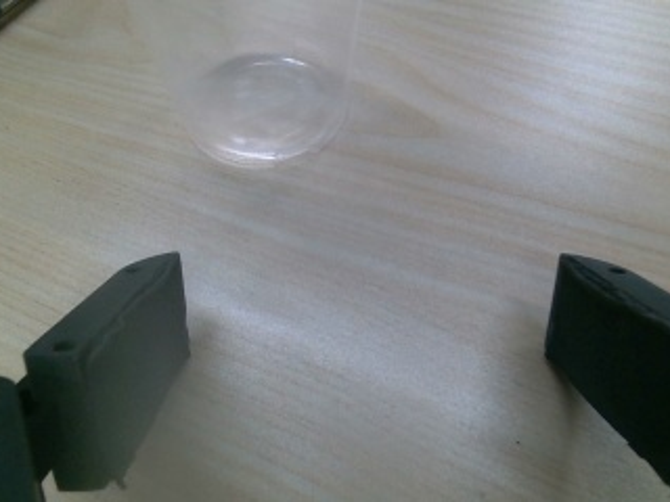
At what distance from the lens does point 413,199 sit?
0.125m

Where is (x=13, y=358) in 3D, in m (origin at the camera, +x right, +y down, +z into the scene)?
(-0.074, 0.025, 0.103)

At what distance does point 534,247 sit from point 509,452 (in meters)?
0.051

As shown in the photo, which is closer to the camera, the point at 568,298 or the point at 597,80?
the point at 568,298

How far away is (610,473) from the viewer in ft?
0.308

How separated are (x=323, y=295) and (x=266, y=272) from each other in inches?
0.61

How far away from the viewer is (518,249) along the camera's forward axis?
0.389 feet

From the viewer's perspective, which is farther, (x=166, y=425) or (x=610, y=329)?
(x=166, y=425)

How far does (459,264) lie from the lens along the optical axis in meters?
0.116

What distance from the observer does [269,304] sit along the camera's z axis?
0.110m

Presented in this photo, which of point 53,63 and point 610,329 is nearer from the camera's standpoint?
point 610,329

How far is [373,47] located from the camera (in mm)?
155

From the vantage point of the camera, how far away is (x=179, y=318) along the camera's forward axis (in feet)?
0.277

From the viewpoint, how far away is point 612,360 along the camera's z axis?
0.076 meters

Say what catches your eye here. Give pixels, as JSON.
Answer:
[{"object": "glass", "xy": [266, 107]}]

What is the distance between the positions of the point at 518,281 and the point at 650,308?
44mm

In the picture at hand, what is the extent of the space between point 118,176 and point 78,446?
87 millimetres

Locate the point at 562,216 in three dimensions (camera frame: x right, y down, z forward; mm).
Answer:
(61, -9, 124)
